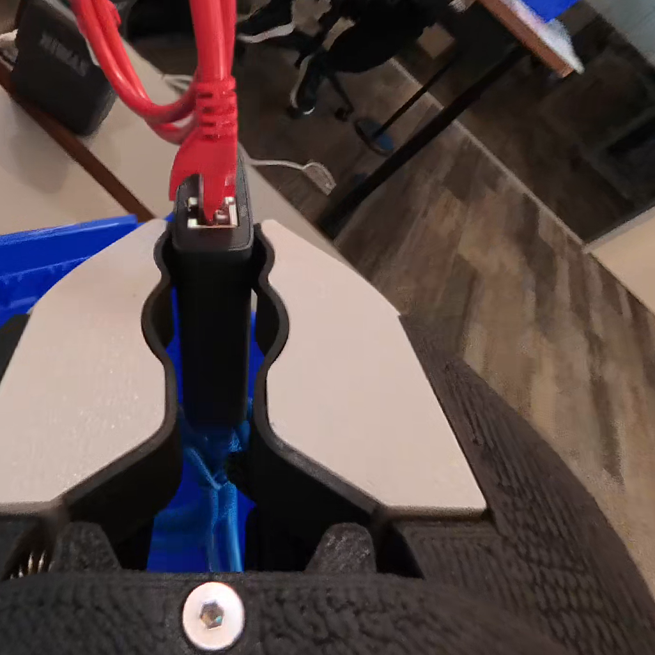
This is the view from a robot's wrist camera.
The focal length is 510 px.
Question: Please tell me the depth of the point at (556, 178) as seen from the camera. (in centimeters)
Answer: ~370.0 centimeters

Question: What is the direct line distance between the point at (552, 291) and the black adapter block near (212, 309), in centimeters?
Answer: ~318.9 centimeters

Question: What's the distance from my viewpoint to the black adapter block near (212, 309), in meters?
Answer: ~0.116 meters

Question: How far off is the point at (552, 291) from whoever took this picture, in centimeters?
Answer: ~307.9 centimeters

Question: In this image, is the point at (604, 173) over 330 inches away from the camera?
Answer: No

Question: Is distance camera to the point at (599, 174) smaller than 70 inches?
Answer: No

